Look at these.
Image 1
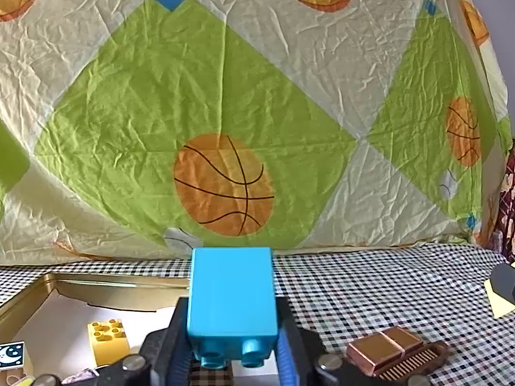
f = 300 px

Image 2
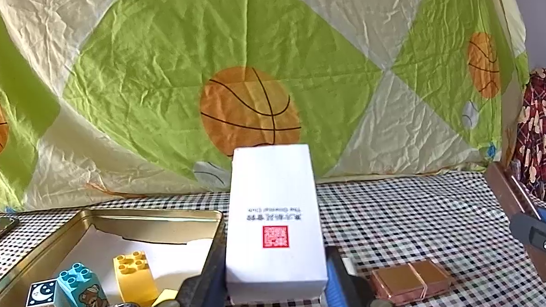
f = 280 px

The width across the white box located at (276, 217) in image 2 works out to 1.5 in.
